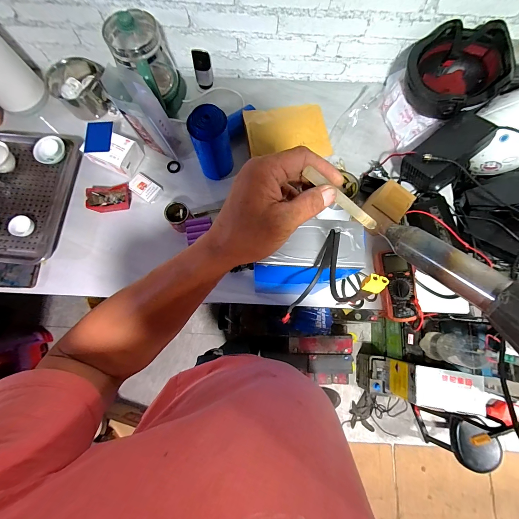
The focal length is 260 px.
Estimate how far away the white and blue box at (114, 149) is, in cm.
74.6
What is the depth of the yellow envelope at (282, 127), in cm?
78.6
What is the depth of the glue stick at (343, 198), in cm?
27.0
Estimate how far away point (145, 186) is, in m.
0.741
